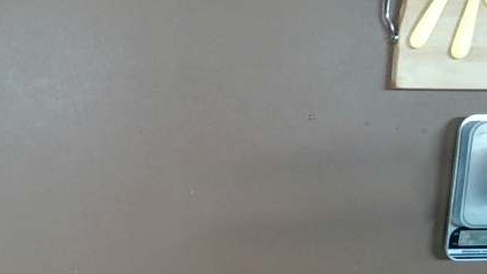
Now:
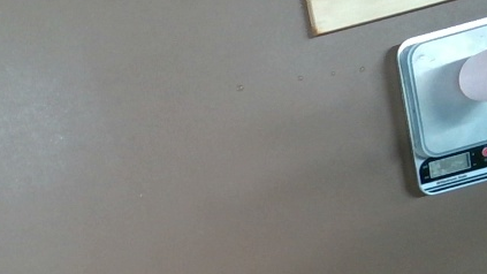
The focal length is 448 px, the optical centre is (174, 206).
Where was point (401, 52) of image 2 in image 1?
[464, 124]
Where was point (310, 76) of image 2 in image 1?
[376, 124]
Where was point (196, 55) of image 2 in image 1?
[280, 76]
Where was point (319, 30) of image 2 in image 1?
[397, 85]
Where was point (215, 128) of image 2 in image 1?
[278, 148]
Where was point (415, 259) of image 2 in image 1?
out of view
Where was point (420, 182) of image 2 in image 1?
[448, 246]
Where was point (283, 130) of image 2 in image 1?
[339, 167]
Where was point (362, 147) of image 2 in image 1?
[403, 201]
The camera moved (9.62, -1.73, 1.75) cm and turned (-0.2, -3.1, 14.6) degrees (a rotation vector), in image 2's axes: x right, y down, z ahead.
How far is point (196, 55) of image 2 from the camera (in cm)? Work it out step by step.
Same point in image 1: (280, 76)
Lens distortion: small
Without the rotation = (280, 76) rotated by (0.2, 3.1, -14.6) degrees = (269, 47)
Shift in x = 269 - 196 = 73 px
Pixels from centre = 269 - 174 = 95 px
Depth = (focal length · move right - pixels from centre · move ahead) / shift = (448 · 9.62 - 95 · 1.75) / 73 = (4309.76 - 166.25) / 73 = 4143.51 / 73 = 56.8 cm
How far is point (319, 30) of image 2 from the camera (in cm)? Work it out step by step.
Same point in image 1: (397, 85)
Lens distortion: small
Without the rotation = (397, 85) rotated by (0.2, 3.1, -14.6) degrees = (389, 23)
Shift in x = 389 - 319 = 70 px
Pixels from centre = 389 - 174 = 215 px
Depth = (focal length · move right - pixels from centre · move ahead) / shift = (448 · 9.62 - 215 · 1.75) / 70 = (4309.76 - 376.25) / 70 = 3933.51 / 70 = 56.2 cm
